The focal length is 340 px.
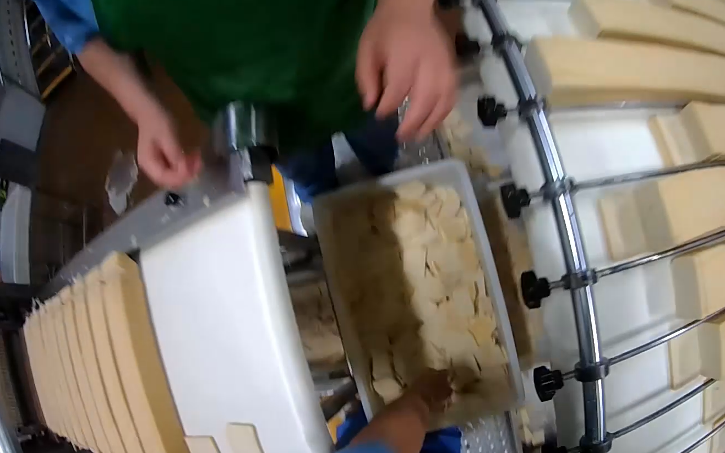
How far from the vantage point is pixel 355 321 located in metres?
0.836

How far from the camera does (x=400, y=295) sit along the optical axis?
0.819 metres

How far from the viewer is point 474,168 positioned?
49.57 inches

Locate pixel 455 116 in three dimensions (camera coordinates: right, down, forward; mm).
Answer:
(366, -448, 1280)

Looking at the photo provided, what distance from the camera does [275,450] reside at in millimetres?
381

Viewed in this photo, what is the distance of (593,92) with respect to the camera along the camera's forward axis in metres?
0.324

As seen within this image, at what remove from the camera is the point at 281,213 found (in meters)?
1.307

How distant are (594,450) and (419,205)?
712mm

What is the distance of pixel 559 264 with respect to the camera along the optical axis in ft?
0.968

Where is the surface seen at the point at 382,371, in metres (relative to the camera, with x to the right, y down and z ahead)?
(0.045, 0.366, 0.797)

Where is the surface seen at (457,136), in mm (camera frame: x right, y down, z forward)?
(371, -363, 1275)

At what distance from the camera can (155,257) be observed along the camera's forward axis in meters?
0.486

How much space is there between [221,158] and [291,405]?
353 mm

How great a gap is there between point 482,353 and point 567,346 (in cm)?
52.6

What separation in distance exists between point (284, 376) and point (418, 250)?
20.19 inches

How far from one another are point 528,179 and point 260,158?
1.169 feet

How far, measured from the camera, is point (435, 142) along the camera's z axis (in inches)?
49.94

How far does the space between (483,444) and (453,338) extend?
2.221 ft
